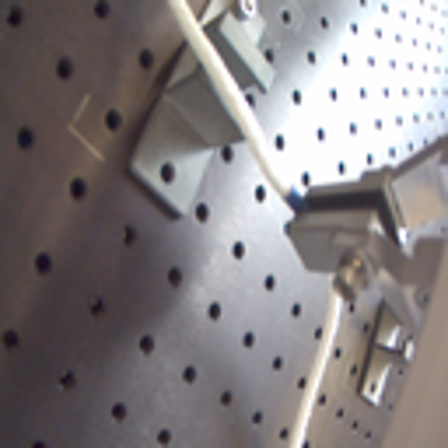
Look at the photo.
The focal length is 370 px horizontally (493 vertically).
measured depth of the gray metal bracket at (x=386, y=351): 0.235 m.
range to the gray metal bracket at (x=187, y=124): 0.149 m.
